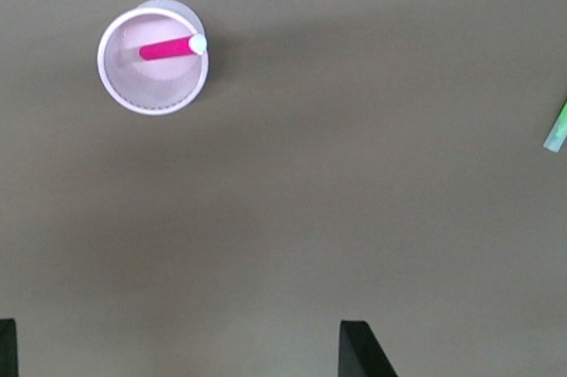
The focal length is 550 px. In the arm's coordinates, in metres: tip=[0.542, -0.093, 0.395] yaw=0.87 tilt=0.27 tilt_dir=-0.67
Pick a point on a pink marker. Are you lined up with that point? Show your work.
Pink marker: at (193, 44)
Spot straight below the gripper: (198, 69)
Offset right in the picture ~ -0.003 m
Offset up in the picture ~ 0.025 m
Picture right, in the arm's axes = (cos(yaw), sin(yaw)) = (cos(0.87), sin(0.87)) = (0.645, 0.764)
Picture up, in the arm's axes = (-sin(yaw), cos(yaw)) = (-0.764, 0.645)
Move = offset right * picture right + offset up * picture up = -0.003 * (0.645, 0.764) + 0.025 * (-0.764, 0.645) = (-0.021, 0.014) m
New position = tip + move = (0.542, -0.093) + (-0.021, 0.014) = (0.521, -0.079) m
Length of the move = sqrt((-0.021)**2 + 0.014**2) = 0.025 m
Lined up (within 0.02 m)? 0.025 >= 0.02, so no
